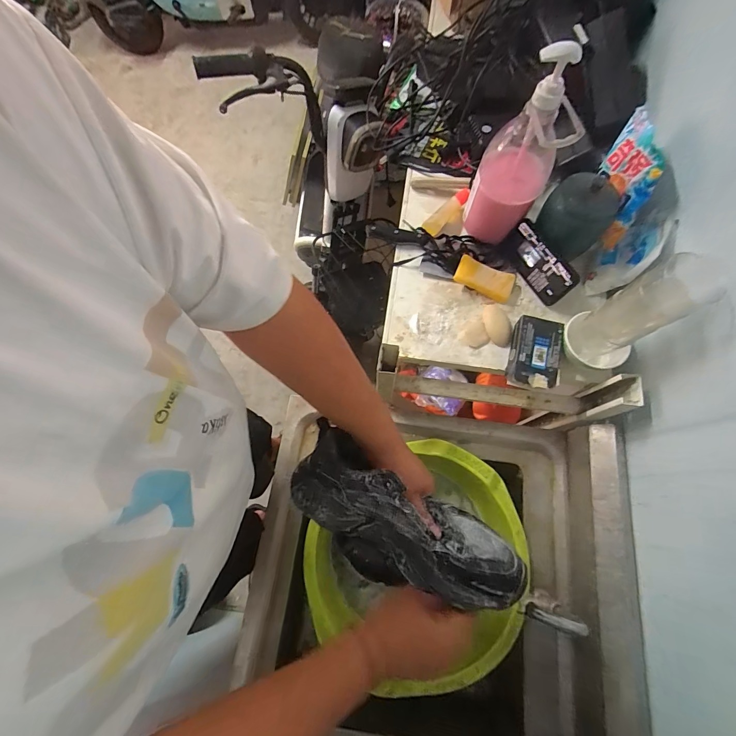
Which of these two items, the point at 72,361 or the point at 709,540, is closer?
the point at 72,361

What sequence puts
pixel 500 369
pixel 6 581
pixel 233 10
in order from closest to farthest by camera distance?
pixel 6 581 → pixel 500 369 → pixel 233 10

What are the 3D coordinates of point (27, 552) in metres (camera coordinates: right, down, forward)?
(-0.163, 0.088, 0.173)

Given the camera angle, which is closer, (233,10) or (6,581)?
(6,581)

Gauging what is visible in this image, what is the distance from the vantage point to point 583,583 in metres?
0.620

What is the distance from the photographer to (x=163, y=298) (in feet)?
0.855

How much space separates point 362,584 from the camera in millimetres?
723

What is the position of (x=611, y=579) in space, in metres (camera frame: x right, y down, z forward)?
(0.367, 0.320, 0.546)

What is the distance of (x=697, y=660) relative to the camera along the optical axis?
432mm

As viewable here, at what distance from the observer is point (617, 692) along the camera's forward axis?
0.481m

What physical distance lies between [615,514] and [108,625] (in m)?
0.651

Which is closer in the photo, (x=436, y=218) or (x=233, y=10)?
(x=436, y=218)

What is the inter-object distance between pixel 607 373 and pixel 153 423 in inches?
24.60

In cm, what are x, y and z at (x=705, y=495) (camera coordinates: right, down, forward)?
(42.6, 16.1, 45.6)

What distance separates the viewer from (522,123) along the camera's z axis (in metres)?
0.519

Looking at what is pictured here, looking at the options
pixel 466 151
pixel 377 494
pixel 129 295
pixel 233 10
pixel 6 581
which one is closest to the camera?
pixel 6 581

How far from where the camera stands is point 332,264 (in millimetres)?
1203

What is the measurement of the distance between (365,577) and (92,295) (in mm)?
697

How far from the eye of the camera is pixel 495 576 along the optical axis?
0.386 metres

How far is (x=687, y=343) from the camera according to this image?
474 millimetres

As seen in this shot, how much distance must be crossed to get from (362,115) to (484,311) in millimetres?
613

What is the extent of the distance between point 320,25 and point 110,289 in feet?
8.711

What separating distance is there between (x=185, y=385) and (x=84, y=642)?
168 mm
